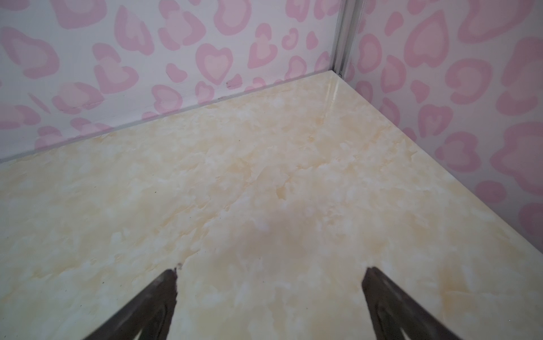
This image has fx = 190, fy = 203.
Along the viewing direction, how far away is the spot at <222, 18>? Roughly 34.0 cm.
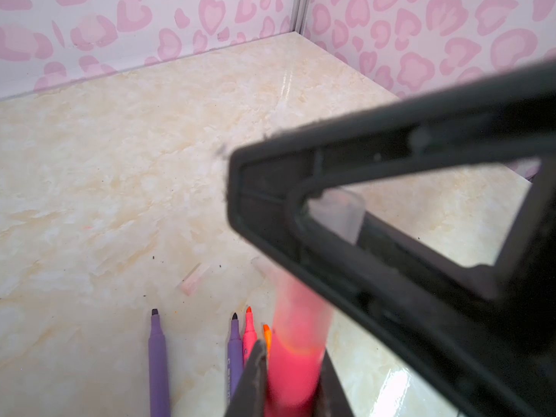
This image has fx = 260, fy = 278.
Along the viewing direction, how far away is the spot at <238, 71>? Roughly 57.9 cm.
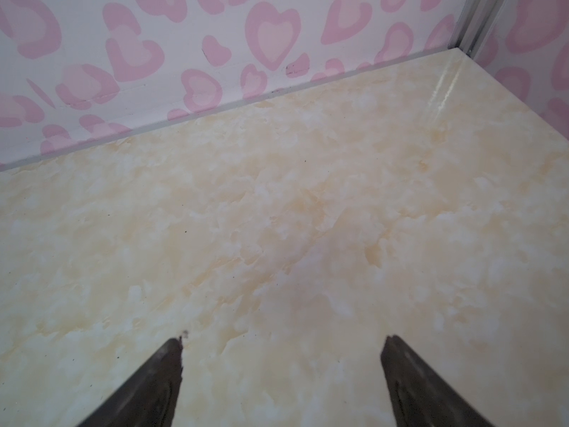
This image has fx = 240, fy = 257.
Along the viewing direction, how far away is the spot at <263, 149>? Roughly 29.4 cm.
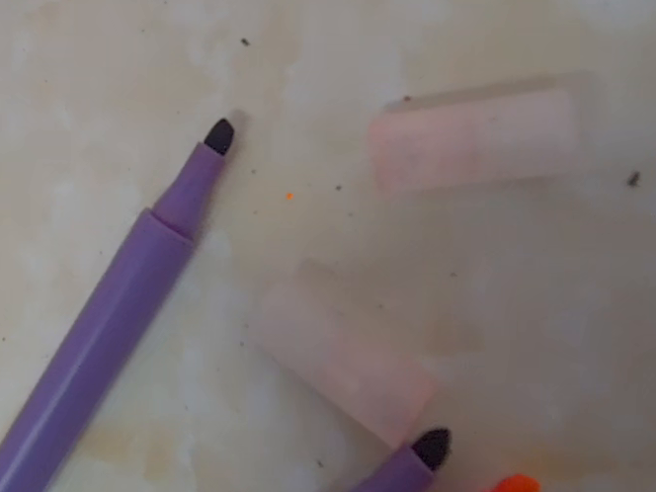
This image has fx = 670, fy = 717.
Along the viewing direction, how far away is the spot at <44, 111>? Roughly 17.0 cm.
